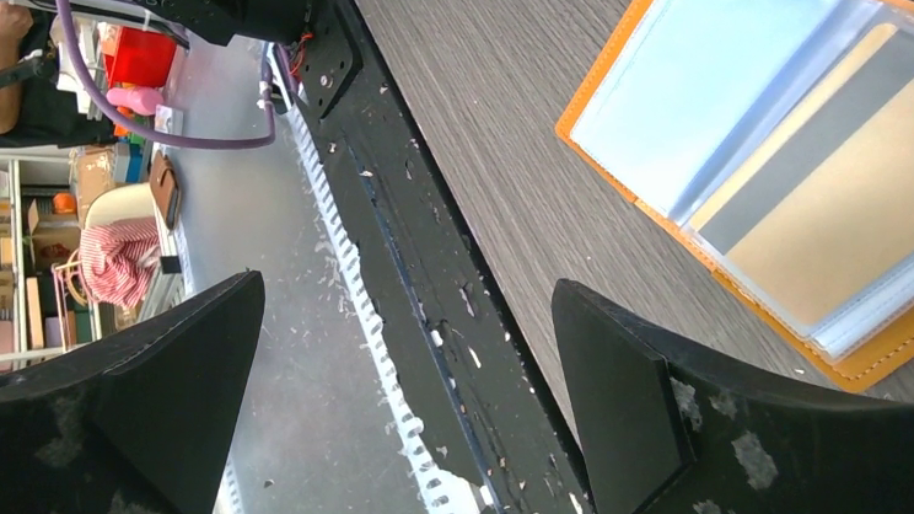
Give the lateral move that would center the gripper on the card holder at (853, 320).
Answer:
Right: 6 inches
